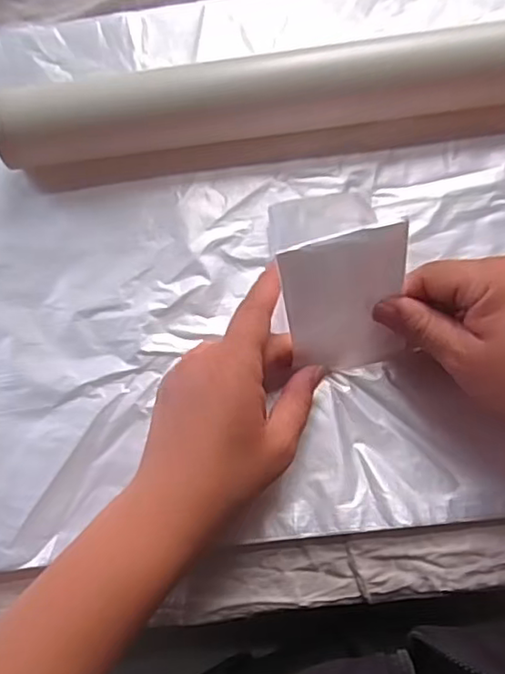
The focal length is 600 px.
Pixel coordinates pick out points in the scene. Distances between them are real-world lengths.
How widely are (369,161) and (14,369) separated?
0.233 metres

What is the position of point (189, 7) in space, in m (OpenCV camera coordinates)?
(-0.038, -0.189, 0.381)

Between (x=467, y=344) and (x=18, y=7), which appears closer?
(x=467, y=344)

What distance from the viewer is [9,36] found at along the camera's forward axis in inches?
14.74

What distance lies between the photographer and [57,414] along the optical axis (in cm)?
32.6

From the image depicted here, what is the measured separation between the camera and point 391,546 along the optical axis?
316 millimetres

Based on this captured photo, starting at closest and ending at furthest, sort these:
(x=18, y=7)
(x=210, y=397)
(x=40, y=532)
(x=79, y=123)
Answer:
(x=210, y=397)
(x=40, y=532)
(x=79, y=123)
(x=18, y=7)

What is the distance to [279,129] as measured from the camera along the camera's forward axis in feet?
1.227

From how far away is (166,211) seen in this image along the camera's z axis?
13.86 inches

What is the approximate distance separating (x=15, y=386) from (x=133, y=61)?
20.1 centimetres

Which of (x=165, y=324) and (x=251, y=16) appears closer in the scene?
(x=165, y=324)

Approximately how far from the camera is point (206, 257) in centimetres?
34.8

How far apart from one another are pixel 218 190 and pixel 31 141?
106 millimetres

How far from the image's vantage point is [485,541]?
0.316 m

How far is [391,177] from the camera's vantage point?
0.355 m

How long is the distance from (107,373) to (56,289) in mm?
59

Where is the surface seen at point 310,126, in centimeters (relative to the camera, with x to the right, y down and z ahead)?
(3.3, -11.9, 37.2)

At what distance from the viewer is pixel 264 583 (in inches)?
12.44

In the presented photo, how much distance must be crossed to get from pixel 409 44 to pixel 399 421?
205mm

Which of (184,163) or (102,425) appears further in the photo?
(184,163)

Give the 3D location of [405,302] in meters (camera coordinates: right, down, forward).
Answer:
(0.074, -0.015, 0.305)

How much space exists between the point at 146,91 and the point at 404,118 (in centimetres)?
14.7

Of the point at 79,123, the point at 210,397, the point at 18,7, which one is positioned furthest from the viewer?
the point at 18,7
